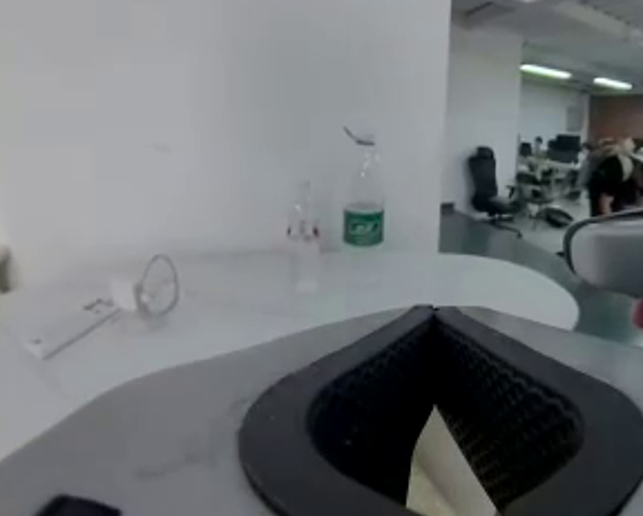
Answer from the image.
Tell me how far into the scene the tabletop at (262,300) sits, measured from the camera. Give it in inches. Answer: 28.1 in, roughly.
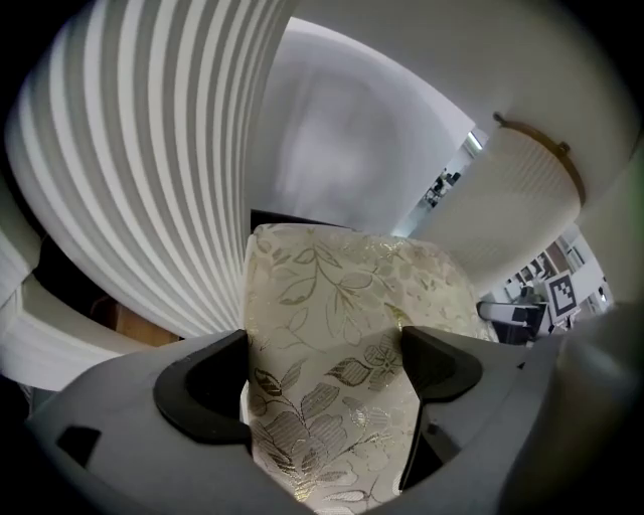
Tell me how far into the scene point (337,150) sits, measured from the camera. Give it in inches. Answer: 17.4 in, roughly.
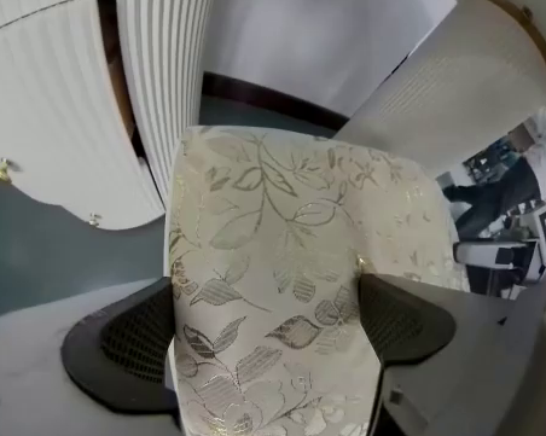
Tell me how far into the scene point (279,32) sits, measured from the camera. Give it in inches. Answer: 15.9 in, roughly.
